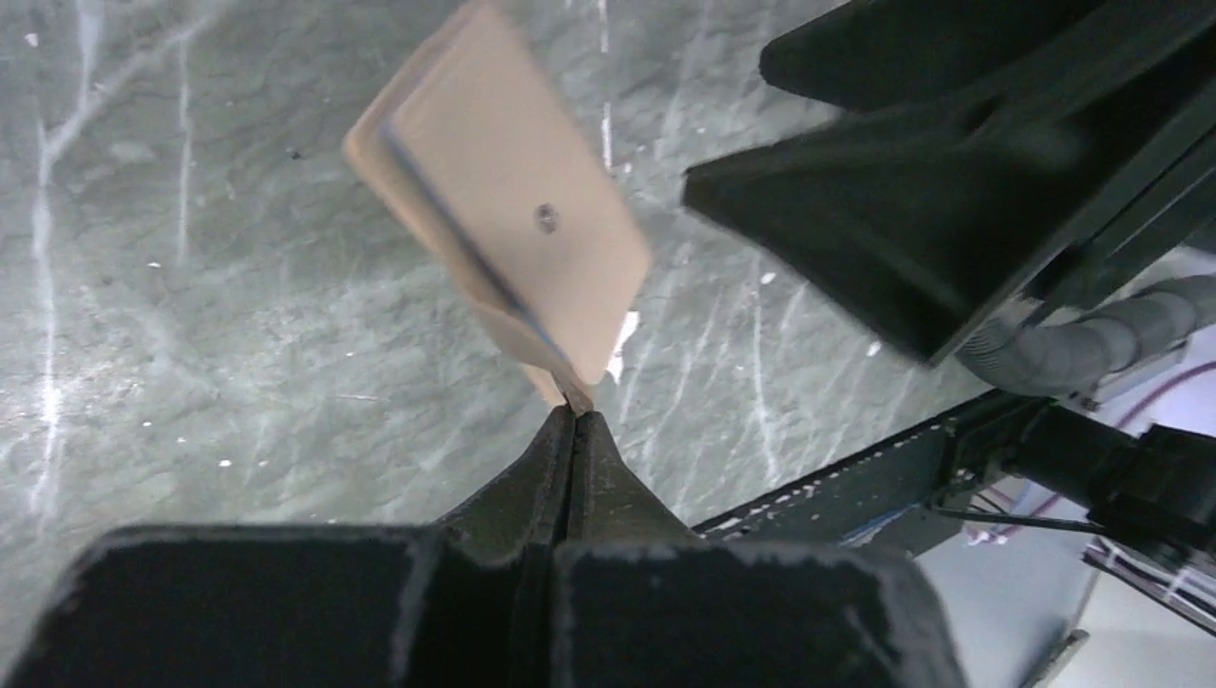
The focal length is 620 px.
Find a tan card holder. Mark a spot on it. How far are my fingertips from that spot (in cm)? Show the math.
Where the fingertips would meet: pixel (580, 420), depth ~ 14.9 cm
Tan card holder: pixel (471, 154), depth ~ 16.2 cm
Ahead = object depth - fingertip depth = 16.2 - 14.9 = 1.3 cm
Right of the fingertips ~ -2.9 cm
Down from the fingertips ~ -6.8 cm
Total distance = sqrt(ahead**2 + right**2 + down**2) = sqrt(1.3**2 + (-2.9)**2 + (-6.8)**2) = 7.5 cm
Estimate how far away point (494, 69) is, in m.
0.169
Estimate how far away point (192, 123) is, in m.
0.166
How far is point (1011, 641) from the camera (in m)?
0.699
